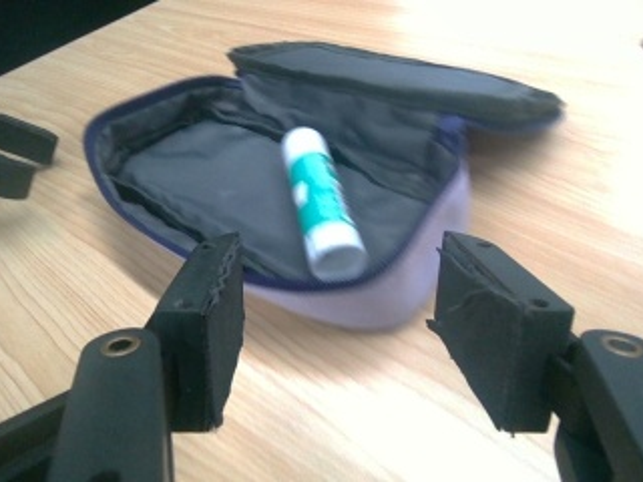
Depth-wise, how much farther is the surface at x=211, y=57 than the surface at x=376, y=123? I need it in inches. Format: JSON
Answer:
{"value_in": 6.3}
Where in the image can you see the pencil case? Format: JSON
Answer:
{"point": [181, 171]}
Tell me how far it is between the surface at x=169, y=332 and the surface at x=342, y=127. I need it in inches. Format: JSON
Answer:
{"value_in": 8.7}
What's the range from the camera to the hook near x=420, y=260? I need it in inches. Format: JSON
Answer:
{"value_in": null}
